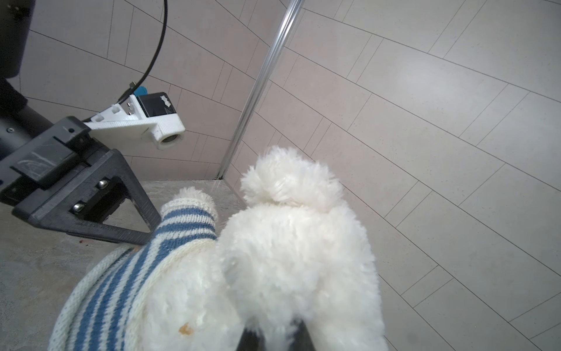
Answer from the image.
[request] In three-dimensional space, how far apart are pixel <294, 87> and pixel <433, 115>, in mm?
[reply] 441
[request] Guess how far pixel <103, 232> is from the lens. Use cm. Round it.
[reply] 15
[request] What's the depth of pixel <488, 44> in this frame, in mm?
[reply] 438
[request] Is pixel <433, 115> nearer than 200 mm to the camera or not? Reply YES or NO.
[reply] NO
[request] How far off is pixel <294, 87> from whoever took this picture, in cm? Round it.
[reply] 74
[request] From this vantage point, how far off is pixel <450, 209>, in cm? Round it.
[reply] 49
